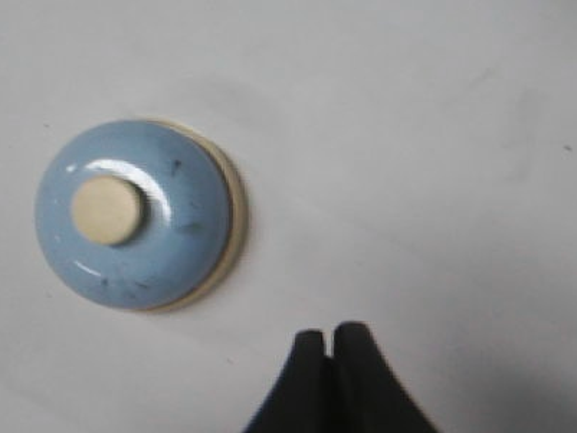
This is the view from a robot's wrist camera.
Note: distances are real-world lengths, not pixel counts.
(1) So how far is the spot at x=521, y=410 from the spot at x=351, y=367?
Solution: 15.6 centimeters.
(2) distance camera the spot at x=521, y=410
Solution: 23.2 centimeters.
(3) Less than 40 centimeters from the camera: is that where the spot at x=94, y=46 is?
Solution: Yep.
